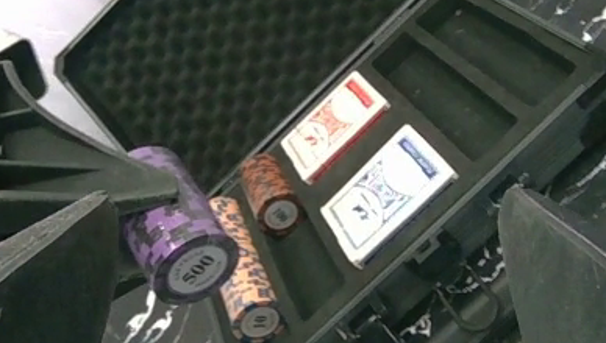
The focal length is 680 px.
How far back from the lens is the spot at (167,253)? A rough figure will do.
11in.
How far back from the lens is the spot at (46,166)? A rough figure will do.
11in.
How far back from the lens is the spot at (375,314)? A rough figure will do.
17in.
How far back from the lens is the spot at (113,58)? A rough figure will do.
26in.
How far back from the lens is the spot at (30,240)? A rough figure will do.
4in.
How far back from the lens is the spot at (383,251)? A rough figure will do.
18in.
